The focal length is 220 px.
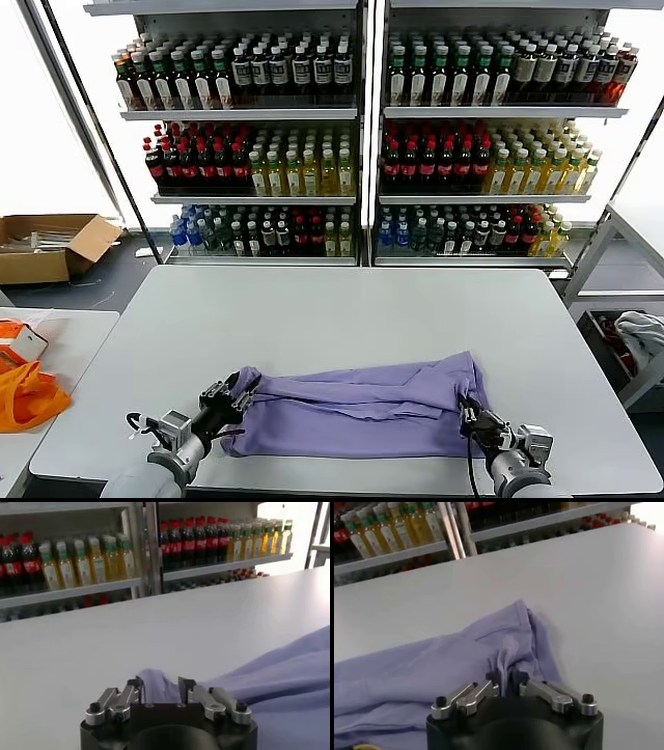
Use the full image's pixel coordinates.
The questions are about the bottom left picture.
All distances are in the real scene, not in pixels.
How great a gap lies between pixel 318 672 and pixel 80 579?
0.975 m

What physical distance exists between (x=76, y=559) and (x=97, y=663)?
2.651ft

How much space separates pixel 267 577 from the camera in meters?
0.710

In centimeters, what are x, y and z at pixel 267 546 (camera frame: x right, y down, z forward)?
(59.5, -46.1, 134.9)

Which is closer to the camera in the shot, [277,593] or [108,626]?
[108,626]

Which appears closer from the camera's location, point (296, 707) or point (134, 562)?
point (296, 707)

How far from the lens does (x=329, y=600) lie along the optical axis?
526mm

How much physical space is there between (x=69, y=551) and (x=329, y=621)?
98.1cm

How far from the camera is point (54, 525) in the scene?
117.2 cm

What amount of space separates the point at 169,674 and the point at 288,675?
0.147 metres

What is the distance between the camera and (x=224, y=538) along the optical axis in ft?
4.021

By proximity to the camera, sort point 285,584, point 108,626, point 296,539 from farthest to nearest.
1. point 296,539
2. point 285,584
3. point 108,626

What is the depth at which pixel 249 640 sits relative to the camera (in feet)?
1.243

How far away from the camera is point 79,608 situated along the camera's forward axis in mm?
1176

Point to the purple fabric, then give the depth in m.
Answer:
(309, 670), 0.288 m

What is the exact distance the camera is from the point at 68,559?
3.169 ft

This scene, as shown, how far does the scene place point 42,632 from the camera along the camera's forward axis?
0.424 metres

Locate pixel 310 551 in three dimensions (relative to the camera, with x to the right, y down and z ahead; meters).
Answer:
(0.836, -0.422, 1.344)
